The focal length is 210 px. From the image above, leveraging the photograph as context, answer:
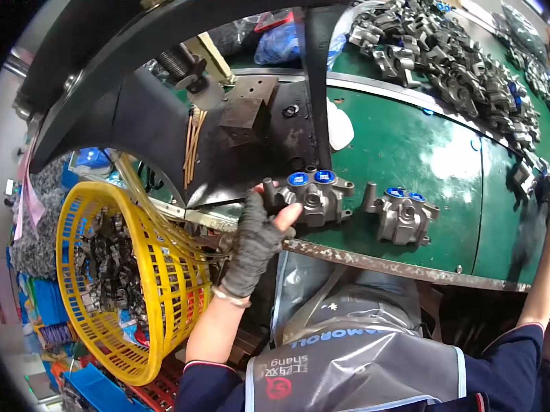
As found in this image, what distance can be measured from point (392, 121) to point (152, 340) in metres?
0.55

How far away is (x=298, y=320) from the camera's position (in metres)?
0.34

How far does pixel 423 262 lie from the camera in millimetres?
251

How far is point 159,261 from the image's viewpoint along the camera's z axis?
1.155 feet

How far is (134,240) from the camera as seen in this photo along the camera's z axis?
0.30 meters

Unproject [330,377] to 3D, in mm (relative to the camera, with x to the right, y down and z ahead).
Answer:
(52, 170, 152)

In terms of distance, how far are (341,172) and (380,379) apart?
0.913 ft

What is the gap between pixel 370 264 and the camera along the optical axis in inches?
10.64

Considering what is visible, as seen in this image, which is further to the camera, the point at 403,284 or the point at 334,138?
the point at 403,284

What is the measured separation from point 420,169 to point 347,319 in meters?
0.27

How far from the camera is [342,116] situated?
26.7 centimetres

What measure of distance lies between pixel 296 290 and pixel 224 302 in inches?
8.96

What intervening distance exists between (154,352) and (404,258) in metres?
0.44

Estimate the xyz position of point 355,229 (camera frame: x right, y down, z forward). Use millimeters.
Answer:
(115, 34, 286)

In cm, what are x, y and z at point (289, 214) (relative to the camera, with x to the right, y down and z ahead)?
(1.6, 0.9, 24.3)

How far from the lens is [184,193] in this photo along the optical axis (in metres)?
0.34

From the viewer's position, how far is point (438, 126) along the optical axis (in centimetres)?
27.2

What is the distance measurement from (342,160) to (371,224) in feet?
0.35

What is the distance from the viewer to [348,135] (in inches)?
11.57
